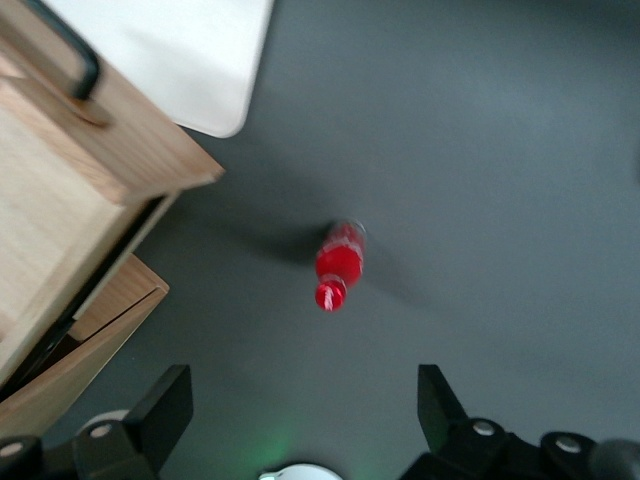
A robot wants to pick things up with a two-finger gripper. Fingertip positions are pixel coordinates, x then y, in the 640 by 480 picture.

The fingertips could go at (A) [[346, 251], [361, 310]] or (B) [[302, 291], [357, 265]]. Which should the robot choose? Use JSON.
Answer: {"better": "B", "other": "slips"}

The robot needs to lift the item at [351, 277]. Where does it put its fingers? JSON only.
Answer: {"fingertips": [[297, 280], [368, 280]]}

